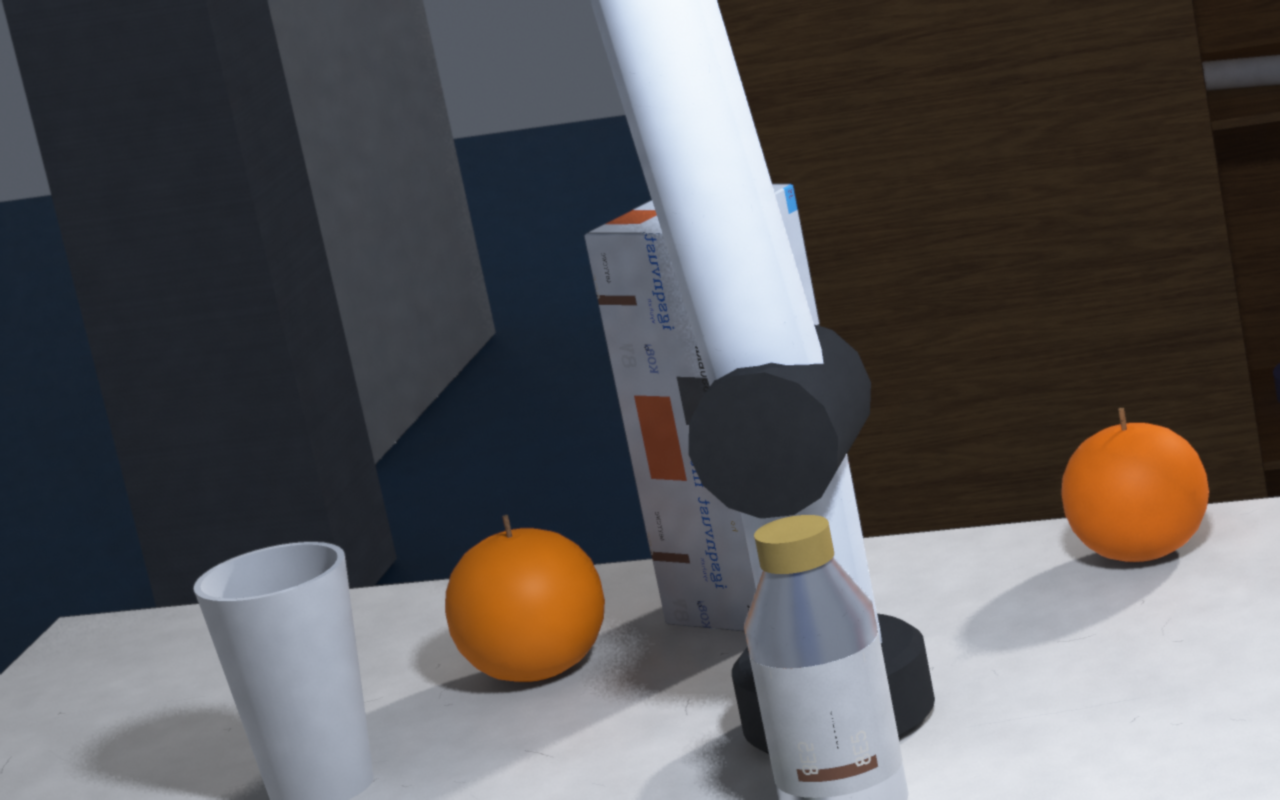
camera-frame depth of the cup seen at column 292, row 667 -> approximately 4.8 feet
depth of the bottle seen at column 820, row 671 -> approximately 4.4 feet
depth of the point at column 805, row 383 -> approximately 4.5 feet
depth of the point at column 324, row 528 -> approximately 12.8 feet
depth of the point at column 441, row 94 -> approximately 16.0 feet
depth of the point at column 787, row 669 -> approximately 4.4 feet
